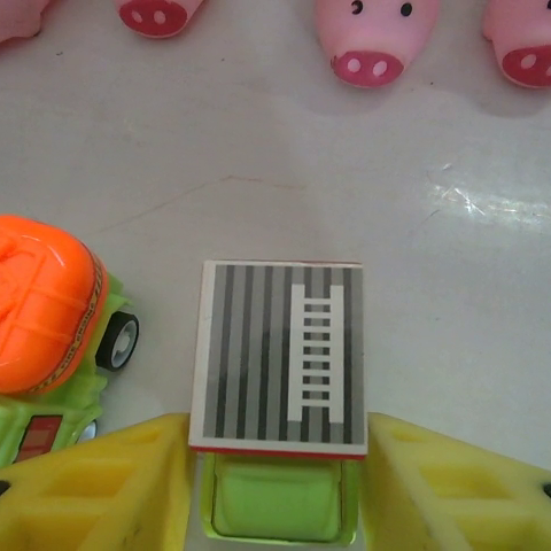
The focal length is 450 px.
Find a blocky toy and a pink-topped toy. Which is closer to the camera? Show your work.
Blocky toy: pixel (17, 320), depth ≈ 7.1 cm
Pink-topped toy: pixel (372, 39), depth ≈ 10.6 cm
Comparison: 7.1 < 10.6
Closer to the camera: blocky toy
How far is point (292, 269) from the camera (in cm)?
7.8
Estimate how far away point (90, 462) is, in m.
0.071
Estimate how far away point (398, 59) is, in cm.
10.9
